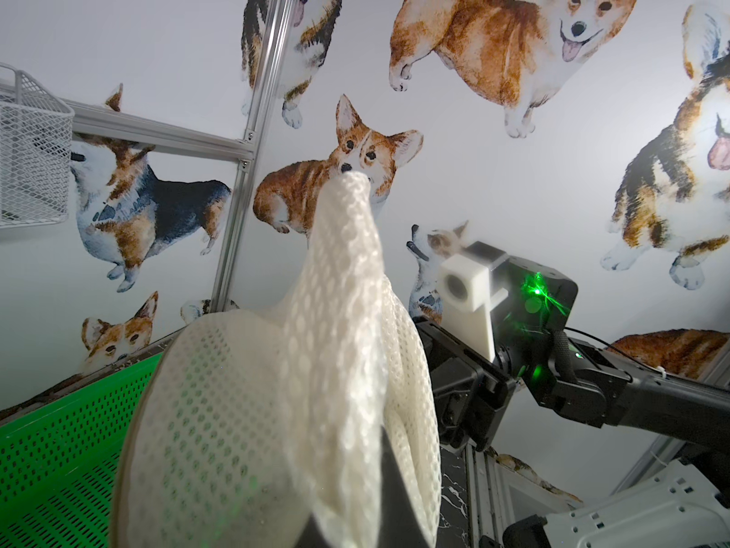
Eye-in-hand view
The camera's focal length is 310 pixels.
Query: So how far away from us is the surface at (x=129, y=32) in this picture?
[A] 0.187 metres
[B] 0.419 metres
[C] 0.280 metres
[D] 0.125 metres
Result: [B] 0.419 metres
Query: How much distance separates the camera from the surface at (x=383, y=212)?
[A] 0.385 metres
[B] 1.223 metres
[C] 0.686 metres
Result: [C] 0.686 metres
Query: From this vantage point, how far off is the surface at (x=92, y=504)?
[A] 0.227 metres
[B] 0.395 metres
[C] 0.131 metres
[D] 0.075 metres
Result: [B] 0.395 metres
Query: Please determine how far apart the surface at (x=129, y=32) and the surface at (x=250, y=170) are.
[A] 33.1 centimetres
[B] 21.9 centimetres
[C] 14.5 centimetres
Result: [A] 33.1 centimetres
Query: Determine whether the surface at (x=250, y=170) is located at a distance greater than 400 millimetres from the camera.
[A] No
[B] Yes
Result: [B] Yes
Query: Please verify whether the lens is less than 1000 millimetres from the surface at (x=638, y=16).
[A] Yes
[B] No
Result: [A] Yes
